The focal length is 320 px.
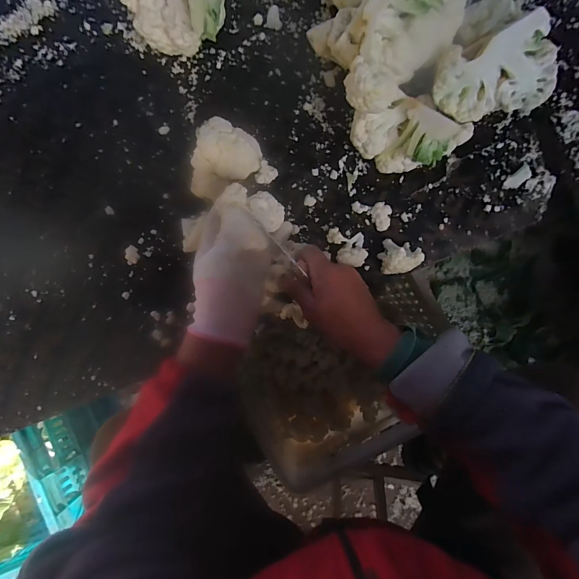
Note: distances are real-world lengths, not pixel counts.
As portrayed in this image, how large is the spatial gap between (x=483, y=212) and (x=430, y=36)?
0.216 m

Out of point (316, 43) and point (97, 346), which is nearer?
point (316, 43)

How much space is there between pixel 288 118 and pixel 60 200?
33.0 cm

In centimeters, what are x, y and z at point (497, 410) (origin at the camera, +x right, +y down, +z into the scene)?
(17.4, 10.2, 26.5)

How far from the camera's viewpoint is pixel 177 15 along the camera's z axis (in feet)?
1.199

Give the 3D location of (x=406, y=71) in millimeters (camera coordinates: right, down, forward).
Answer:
(126, -235, 356)

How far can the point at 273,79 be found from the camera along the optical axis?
0.426m

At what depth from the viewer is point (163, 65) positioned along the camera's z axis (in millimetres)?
429

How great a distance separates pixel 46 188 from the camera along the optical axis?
43.4 cm

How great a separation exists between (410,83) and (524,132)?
16.1cm

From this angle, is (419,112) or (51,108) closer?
(419,112)

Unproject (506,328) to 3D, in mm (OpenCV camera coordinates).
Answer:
(516, 96, 766)

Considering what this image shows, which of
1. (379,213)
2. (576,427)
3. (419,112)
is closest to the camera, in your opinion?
(576,427)

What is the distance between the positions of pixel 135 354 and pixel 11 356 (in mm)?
180

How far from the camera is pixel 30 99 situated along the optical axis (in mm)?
438

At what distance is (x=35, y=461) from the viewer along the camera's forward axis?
53.3cm

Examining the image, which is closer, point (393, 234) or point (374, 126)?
point (374, 126)

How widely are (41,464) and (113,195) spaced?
1.626 ft

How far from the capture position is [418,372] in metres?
0.285

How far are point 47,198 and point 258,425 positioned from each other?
1.526 ft

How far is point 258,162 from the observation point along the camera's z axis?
397mm

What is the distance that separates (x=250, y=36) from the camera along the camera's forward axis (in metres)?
0.427

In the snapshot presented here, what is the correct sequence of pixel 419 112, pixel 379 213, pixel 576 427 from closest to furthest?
pixel 576 427, pixel 419 112, pixel 379 213
